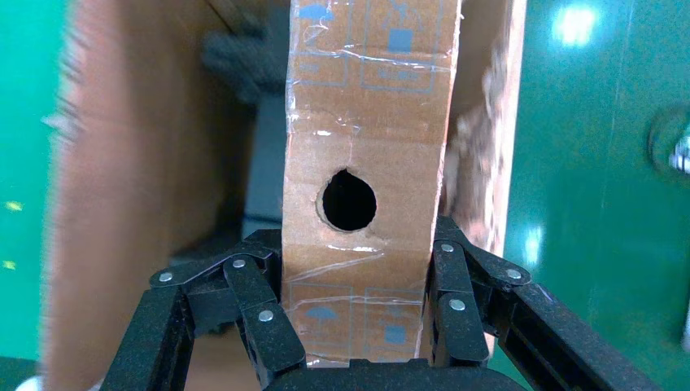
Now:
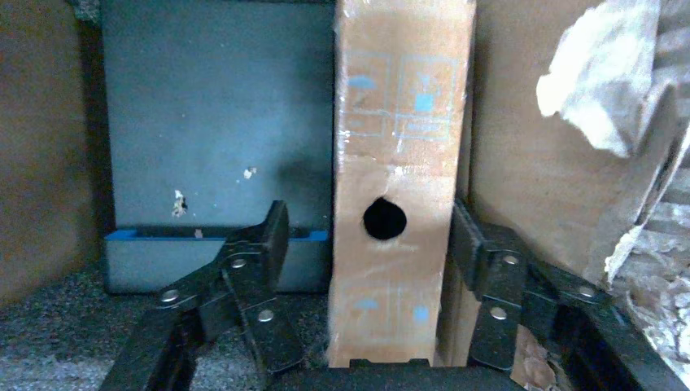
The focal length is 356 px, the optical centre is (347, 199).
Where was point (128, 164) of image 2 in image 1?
[270, 189]
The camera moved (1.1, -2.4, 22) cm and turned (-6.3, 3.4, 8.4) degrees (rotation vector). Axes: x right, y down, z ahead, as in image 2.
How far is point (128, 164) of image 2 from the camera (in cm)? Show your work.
Same point in image 1: (270, 189)
Lens distortion: small
With the camera's turn undone = (270, 189) rotated by (6.3, -3.4, -8.4) degrees = (243, 162)
Disparity in x = 243 − 128 = 115 px
Pixels from centre = 243 − 347 = -104 px
Depth = (focal length × move right − pixels from centre × move ahead) / disparity = (356 × 1.1 − (-104) × 22) / 115 = (391.6 − (-2288)) / 115 = 2679.6 / 115 = 23.3 cm
